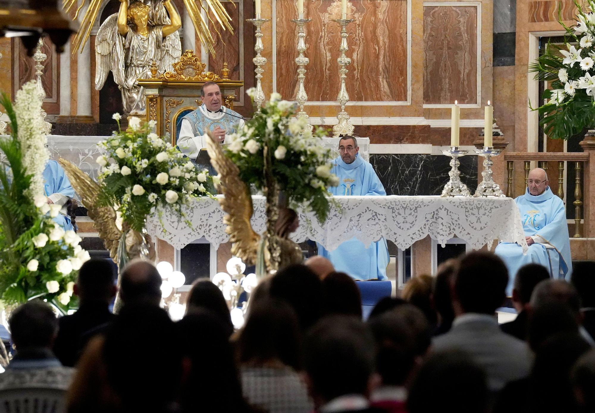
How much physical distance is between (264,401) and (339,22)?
1397cm

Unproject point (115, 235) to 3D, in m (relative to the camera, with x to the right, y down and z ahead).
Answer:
(-1.23, 0.20, 12.04)

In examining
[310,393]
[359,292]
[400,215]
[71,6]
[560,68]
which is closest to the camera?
[310,393]

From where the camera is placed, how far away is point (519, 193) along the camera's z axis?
23.1m

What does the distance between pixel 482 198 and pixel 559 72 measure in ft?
8.63

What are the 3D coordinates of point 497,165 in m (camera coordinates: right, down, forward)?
(2.35, -0.48, 20.92)

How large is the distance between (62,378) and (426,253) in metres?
10.3

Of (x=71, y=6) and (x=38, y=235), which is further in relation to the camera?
(x=71, y=6)

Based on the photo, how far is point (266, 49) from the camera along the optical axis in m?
23.0

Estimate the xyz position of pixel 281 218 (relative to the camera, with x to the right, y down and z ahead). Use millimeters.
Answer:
(-90, 68, 10102)

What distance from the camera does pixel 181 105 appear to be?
18766 mm

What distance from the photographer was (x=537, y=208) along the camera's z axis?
1777 centimetres

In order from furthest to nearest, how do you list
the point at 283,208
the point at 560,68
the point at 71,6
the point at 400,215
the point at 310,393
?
the point at 71,6 → the point at 560,68 → the point at 400,215 → the point at 283,208 → the point at 310,393

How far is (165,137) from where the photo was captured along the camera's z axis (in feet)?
40.7

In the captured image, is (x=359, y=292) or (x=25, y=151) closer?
(x=359, y=292)

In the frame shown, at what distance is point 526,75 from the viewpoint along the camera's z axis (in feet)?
77.6

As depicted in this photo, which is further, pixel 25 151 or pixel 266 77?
pixel 266 77

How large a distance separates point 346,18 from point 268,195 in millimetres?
10575

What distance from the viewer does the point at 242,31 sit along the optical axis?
933 inches

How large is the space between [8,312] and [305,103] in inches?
500

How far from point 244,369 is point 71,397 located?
3.51 ft

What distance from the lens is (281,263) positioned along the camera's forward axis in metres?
10.1

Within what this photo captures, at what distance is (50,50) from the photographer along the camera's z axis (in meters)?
23.4
